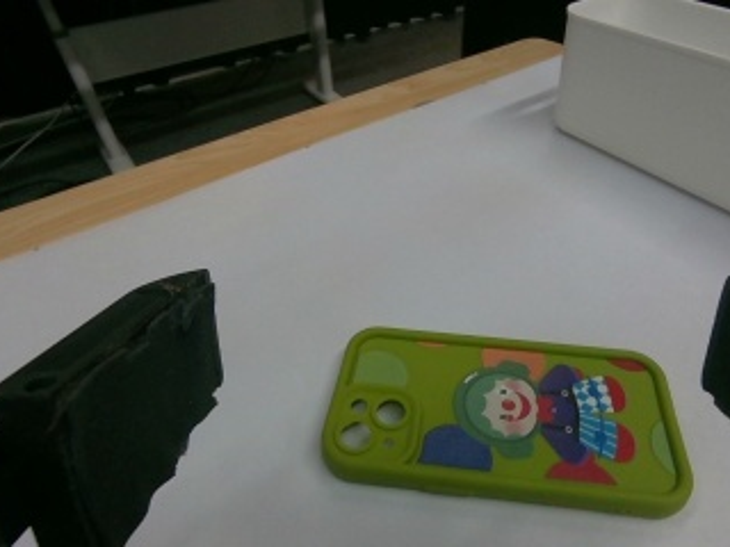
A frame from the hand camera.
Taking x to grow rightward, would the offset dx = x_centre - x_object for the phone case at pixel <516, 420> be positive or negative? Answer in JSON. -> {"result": "negative"}
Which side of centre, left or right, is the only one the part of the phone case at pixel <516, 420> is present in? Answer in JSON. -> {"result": "right"}
